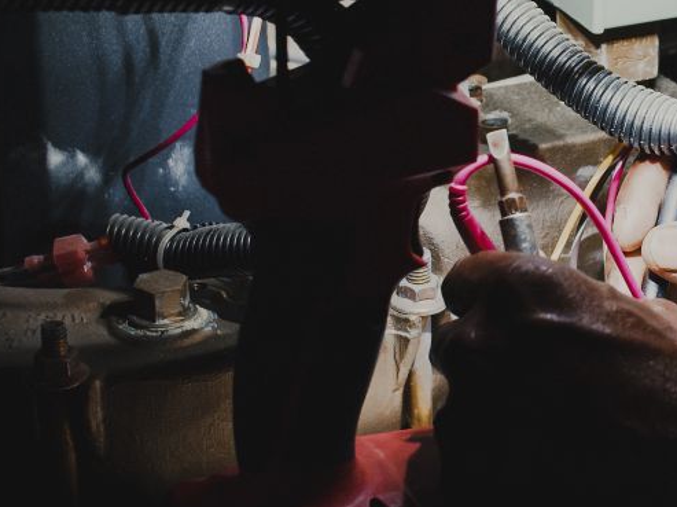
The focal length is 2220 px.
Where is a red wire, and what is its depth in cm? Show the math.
Location: (150, 157)
Edge pixels: (128, 195), (197, 111)
Span in pixels = √((197 - 128)² + (195 - 111)²) = 109 px
Physical span ≈ 5.3 cm
Depth = focal length · physical span / span in pixels = 2220 · 5.3 / 109 = 107.9 cm
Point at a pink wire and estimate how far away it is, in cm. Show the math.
Location: (558, 182)
Edge pixels: (449, 182), (637, 276)
Span in pixels = √((637 - 449)² + (276 - 182)²) = 210 px
Physical span ≈ 9.1 cm
Depth = focal length · physical span / span in pixels = 2220 · 9.1 / 210 = 96.2 cm
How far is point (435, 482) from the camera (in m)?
0.871
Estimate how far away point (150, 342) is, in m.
0.979
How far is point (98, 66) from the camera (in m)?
1.073
